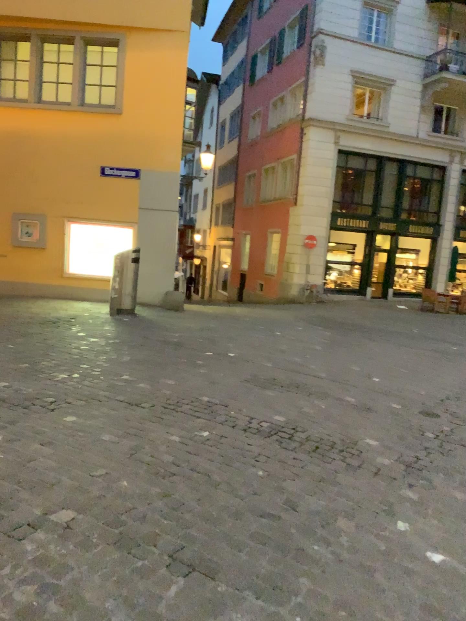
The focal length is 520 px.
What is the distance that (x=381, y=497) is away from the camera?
286 centimetres

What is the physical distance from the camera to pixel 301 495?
2.81 m

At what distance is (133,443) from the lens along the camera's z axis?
332 cm

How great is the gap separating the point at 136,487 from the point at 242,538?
686 millimetres

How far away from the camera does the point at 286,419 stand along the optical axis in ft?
13.3

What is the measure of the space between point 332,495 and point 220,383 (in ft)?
7.29

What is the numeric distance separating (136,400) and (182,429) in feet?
2.46

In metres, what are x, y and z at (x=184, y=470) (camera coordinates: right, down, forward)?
(-0.27, 0.96, 2.98)

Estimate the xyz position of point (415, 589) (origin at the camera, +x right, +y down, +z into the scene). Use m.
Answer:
(0.75, 1.16, 2.10)

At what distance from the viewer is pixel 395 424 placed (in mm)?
4141

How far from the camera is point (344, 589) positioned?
6.76 feet

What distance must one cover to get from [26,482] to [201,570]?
3.77 feet

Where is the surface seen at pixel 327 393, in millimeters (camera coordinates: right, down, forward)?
(903, 844, 4875)

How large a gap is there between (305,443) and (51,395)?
213cm

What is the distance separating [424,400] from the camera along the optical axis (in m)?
4.86

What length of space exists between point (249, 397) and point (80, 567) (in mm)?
2615

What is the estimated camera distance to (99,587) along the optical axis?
6.37 ft

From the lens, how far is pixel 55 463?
9.75 ft
